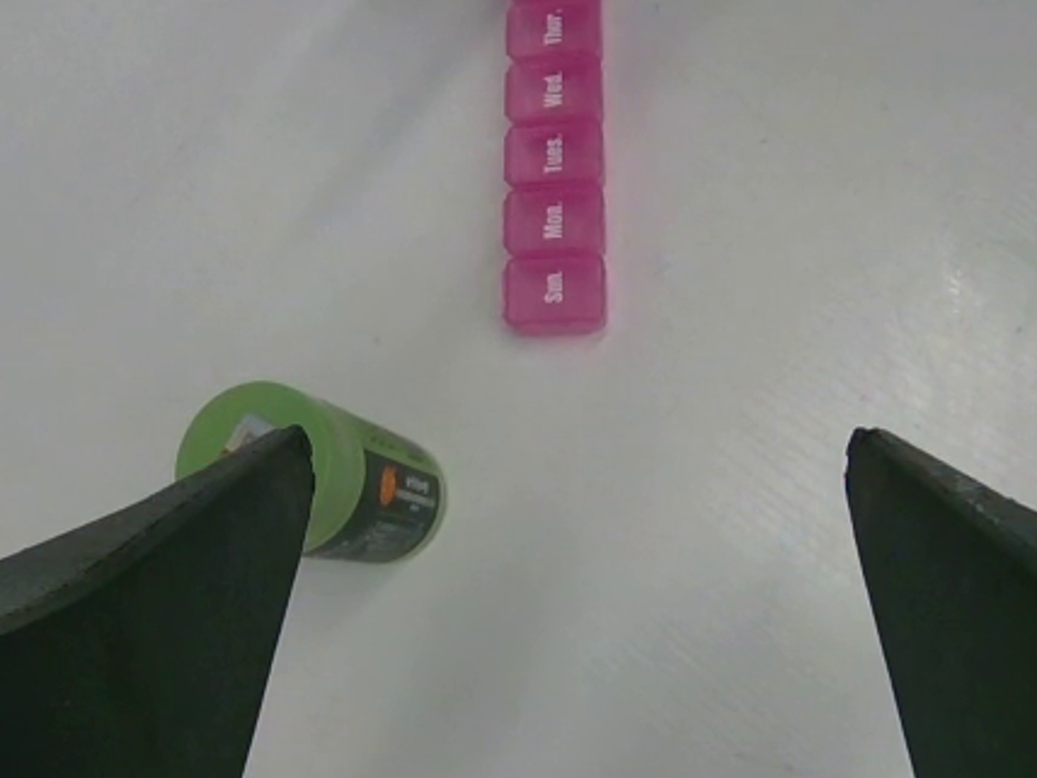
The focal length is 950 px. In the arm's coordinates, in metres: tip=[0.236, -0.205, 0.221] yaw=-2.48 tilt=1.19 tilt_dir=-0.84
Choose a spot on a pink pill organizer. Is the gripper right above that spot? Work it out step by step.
Pink pill organizer: at (558, 277)
Spot straight below the gripper: (687, 557)
Offset right in the image: about -0.043 m
Offset up in the image: about 0.102 m
Image right, in the arm's axes = (cos(yaw), sin(yaw)) = (cos(-2.48), sin(-2.48)) = (-0.789, -0.614)
Image up, in the arm's axes = (-sin(yaw), cos(yaw)) = (0.614, -0.789)
Move = offset right * image right + offset up * image up = -0.043 * (-0.789, -0.614) + 0.102 * (0.614, -0.789) = (0.097, -0.054) m
Goal = tip + move = (0.236, -0.205) + (0.097, -0.054) = (0.333, -0.259) m
Length of the move = sqrt(0.097^2 + (-0.054)^2) = 0.111 m
Lined up (within 0.02 m)? 0.111 >= 0.02, so no
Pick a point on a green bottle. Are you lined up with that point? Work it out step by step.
Green bottle: at (379, 495)
Spot straight below the gripper: (687, 557)
Offset right in the image: about -0.092 m
Offset up in the image: about 0.015 m
Image right, in the arm's axes = (cos(yaw), sin(yaw)) = (cos(-2.48), sin(-2.48)) = (-0.789, -0.614)
Image up, in the arm's axes = (-sin(yaw), cos(yaw)) = (0.614, -0.789)
Move = offset right * image right + offset up * image up = -0.092 * (-0.789, -0.614) + 0.015 * (0.614, -0.789) = (0.082, 0.045) m
Goal = tip + move = (0.236, -0.205) + (0.082, 0.045) = (0.318, -0.160) m
Length of the move = sqrt(0.082^2 + 0.045^2) = 0.094 m
Lined up (within 0.02 m)? 0.094 >= 0.02, so no
